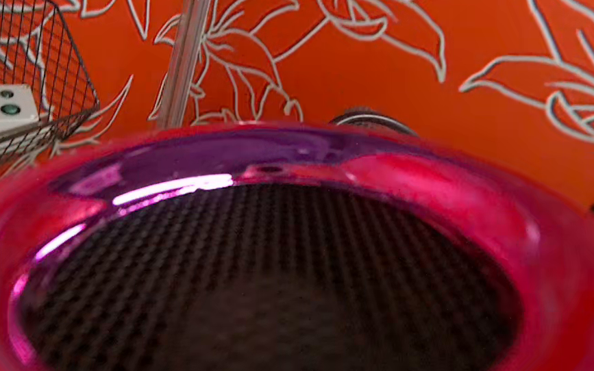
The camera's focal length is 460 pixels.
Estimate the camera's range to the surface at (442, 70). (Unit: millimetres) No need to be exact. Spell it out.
Six hundred seventy millimetres.
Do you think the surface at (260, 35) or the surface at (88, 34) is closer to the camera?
The surface at (88, 34).
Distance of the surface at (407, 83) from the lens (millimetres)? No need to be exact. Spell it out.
Six hundred ninety-six millimetres.
